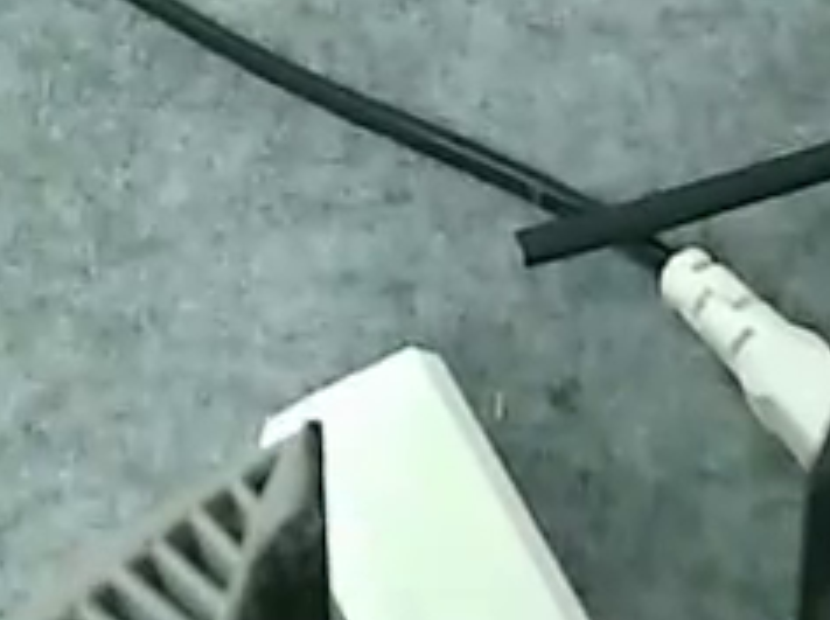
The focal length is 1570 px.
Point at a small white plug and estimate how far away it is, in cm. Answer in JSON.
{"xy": [775, 366], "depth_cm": 18.1}
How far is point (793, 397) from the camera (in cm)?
17.7
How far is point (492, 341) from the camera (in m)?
0.197
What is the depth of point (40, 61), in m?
0.216
